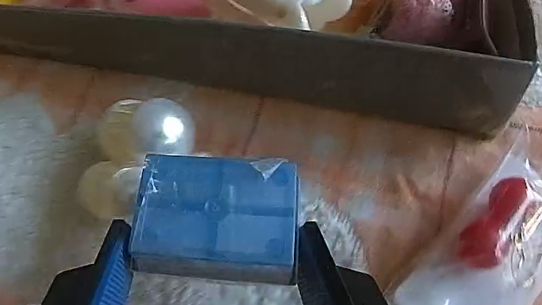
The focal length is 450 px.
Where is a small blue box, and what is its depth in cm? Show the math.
Pixel: (215, 220)
Edges: (132, 213), (300, 223)
Span in the image = sqrt((300 - 132)**2 + (223 - 213)**2) = 168 px
Physical span ~ 4.1 cm
Distance = focal length * physical span / span in the image = 450 * 4.1 / 168 = 11.0 cm
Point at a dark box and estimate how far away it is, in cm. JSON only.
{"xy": [476, 88], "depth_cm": 13.2}
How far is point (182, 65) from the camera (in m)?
0.178
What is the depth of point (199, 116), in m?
0.182
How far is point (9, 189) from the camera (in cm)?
17.6
